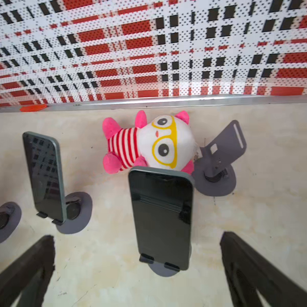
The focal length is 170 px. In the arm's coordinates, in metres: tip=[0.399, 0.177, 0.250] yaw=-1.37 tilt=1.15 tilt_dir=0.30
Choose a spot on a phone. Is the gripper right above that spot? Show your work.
Phone: at (162, 220)
Spot straight below the gripper: (167, 278)
Offset right in the picture ≈ 0.007 m, ignoring height (the point only appears left of the landing spot because of the viewpoint)
Offset up in the picture ≈ 0.045 m
Picture right, in the arm's axes = (cos(yaw), sin(yaw)) = (cos(-1.37), sin(-1.37)) = (0.199, -0.980)
Picture up, in the arm's axes = (-sin(yaw), cos(yaw)) = (0.980, 0.199)
Move = offset right × picture right + offset up × picture up = 0.007 × (0.199, -0.980) + 0.045 × (0.980, 0.199) = (0.045, 0.002) m
Target = tip + move = (0.399, 0.177) + (0.045, 0.002) = (0.444, 0.179) m
Distance to move = √(0.045² + 0.002²) = 0.045 m
Lined up (within 0.02 m)? 0.045 ≥ 0.02, so no
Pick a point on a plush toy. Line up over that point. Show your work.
Plush toy: at (152, 143)
Spot straight below the gripper: (167, 278)
Offset right in the picture ≈ -0.001 m
Offset up in the picture ≈ 0.191 m
Picture right, in the arm's axes = (cos(yaw), sin(yaw)) = (cos(-1.37), sin(-1.37)) = (0.199, -0.980)
Picture up, in the arm's axes = (-sin(yaw), cos(yaw)) = (0.980, 0.199)
Move = offset right × picture right + offset up × picture up = -0.001 × (0.199, -0.980) + 0.191 × (0.980, 0.199) = (0.187, 0.039) m
Target = tip + move = (0.399, 0.177) + (0.187, 0.039) = (0.586, 0.216) m
Distance to move = √(0.187² + 0.039²) = 0.191 m
Already lined up (within 0.02 m)? 0.191 ≥ 0.02, so no
